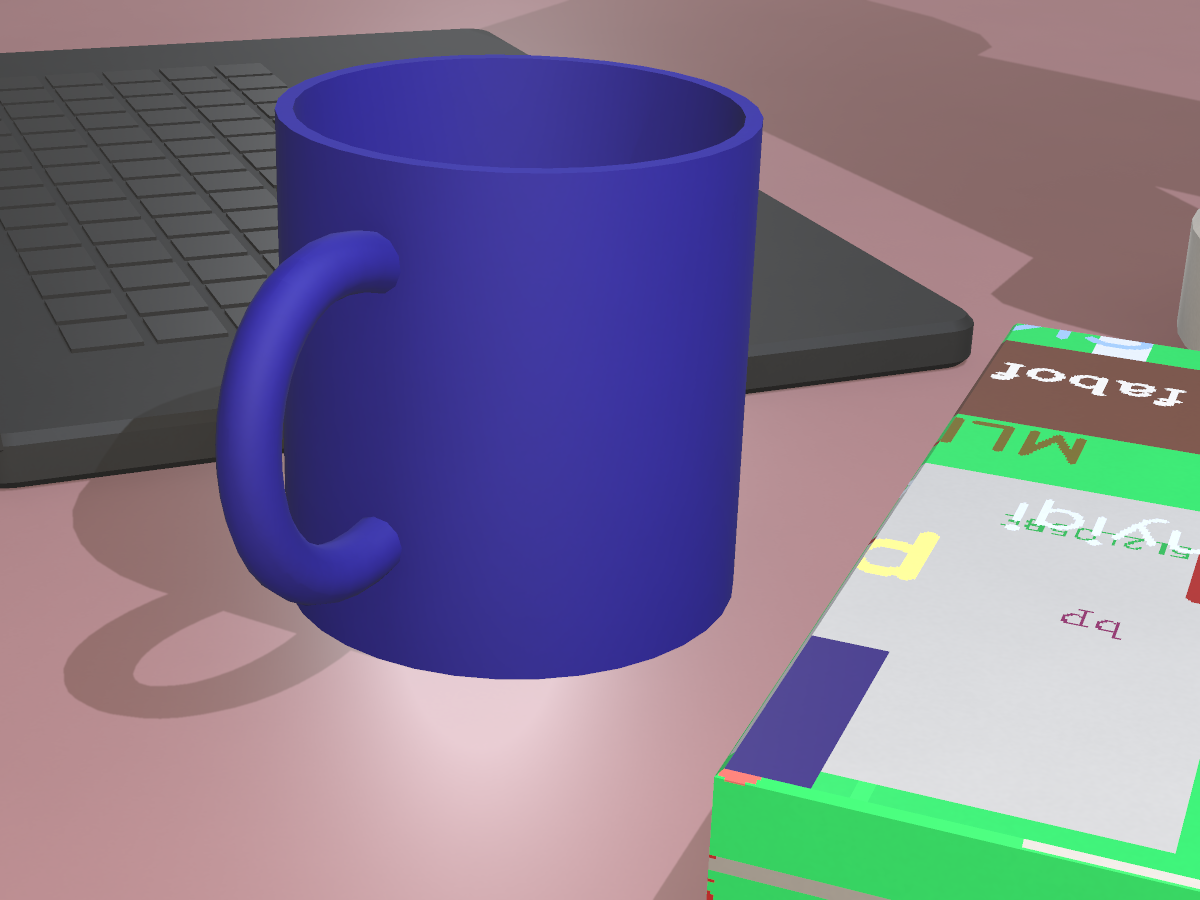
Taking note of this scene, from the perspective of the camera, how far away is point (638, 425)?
346 mm

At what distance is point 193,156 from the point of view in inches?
24.11

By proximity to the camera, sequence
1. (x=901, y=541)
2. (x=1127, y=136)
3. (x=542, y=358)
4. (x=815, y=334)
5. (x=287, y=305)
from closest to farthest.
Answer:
1. (x=901, y=541)
2. (x=287, y=305)
3. (x=542, y=358)
4. (x=815, y=334)
5. (x=1127, y=136)

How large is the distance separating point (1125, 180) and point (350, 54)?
0.895 ft

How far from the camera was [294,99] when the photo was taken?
1.188ft

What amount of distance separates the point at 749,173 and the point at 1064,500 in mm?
92

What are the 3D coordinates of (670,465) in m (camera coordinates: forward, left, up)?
(0.354, -0.012, -0.003)

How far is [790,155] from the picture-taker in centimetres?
68.4

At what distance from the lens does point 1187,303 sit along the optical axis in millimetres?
514

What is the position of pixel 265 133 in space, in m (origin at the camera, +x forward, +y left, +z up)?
(0.638, 0.102, 0.096)

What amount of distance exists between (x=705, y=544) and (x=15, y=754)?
4.77 inches

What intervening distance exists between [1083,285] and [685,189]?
0.857 feet

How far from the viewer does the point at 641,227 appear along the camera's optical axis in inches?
13.09

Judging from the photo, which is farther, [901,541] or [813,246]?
[813,246]

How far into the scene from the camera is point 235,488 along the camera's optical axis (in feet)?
1.038

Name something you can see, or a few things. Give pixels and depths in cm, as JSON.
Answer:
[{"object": "mug", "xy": [499, 362], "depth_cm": 33.6}]

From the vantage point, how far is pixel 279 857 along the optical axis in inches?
12.10

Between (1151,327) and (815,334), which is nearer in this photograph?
(815,334)
